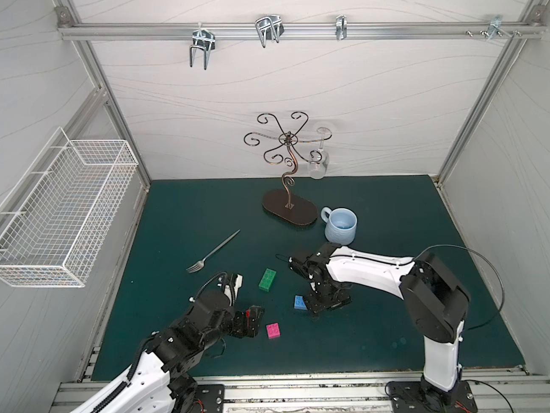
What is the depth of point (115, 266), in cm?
104.3
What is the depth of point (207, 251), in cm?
100.8
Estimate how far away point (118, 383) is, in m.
0.50
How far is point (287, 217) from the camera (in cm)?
111.9
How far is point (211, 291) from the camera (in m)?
0.62
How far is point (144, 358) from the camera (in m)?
0.55
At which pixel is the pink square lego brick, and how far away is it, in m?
(273, 330), 0.849 m
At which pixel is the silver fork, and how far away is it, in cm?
(197, 267), 97.5 cm
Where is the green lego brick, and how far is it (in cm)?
(266, 283), 94.3 cm
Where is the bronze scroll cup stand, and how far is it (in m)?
(284, 207), 1.131 m
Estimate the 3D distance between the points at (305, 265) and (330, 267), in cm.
10.8
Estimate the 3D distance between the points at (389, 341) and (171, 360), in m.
0.58
